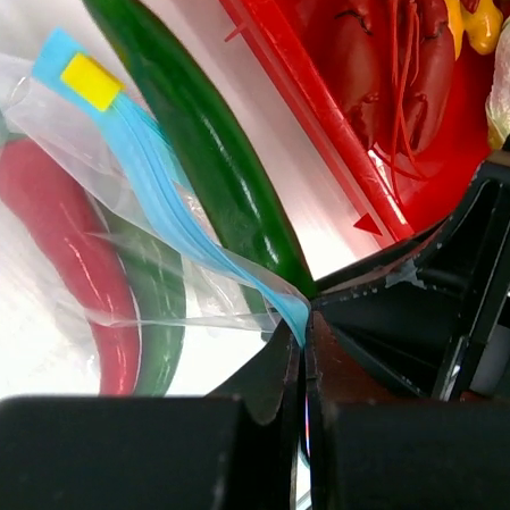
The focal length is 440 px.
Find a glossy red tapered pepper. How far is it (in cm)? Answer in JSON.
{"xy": [43, 195], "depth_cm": 22.6}
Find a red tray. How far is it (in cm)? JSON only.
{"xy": [276, 18], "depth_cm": 19.7}
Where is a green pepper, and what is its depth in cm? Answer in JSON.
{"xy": [243, 226], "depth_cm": 17.2}
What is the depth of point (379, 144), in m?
0.306
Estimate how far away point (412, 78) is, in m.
0.272
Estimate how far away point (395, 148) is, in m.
0.292
